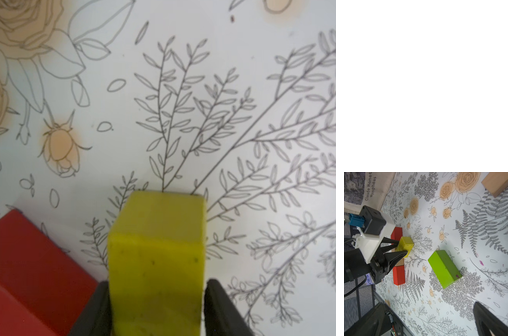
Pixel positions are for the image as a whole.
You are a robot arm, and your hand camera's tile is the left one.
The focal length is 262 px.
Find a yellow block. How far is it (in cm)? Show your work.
Pixel: (159, 236)
Edges: (109, 284), (203, 286)
Size in the image = sqrt((203 - 109)**2 + (286 - 284)**2) = 94 px
True size ~ 2.9 cm
Distance from the camera = focal length * true size / size in the image = 262 * 2.9 / 94 = 8.1 cm
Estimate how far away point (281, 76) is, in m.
0.083
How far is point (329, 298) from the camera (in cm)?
10.2
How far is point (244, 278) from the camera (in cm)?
10.7
